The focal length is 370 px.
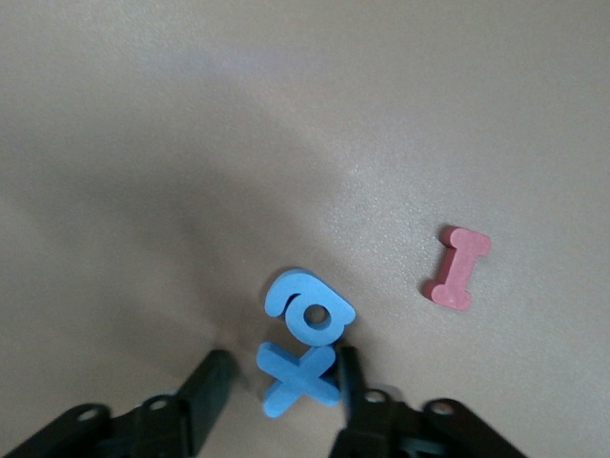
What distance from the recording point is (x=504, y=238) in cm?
15.4

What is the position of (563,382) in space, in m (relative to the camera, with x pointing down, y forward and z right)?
(0.066, 0.160, 0.113)

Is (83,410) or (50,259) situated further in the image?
(50,259)

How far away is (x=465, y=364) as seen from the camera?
15.8 cm

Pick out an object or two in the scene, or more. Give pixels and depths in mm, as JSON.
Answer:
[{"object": "blue rounded letter", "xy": [310, 307], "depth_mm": 152}]

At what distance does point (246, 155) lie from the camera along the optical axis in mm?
146

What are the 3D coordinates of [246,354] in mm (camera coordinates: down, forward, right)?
(52, 154, -25)

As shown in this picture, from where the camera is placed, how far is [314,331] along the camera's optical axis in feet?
0.481

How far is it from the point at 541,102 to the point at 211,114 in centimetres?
13.4

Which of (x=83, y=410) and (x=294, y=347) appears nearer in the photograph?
(x=83, y=410)

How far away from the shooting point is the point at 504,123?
5.89 inches

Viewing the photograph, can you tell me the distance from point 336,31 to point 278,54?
0.025 meters

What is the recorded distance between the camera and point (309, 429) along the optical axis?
158 mm

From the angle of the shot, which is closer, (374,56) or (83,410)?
(83,410)

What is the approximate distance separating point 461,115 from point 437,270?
0.209 feet

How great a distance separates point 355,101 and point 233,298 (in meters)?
0.093

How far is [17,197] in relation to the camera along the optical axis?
144 millimetres

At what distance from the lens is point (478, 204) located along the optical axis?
0.152m
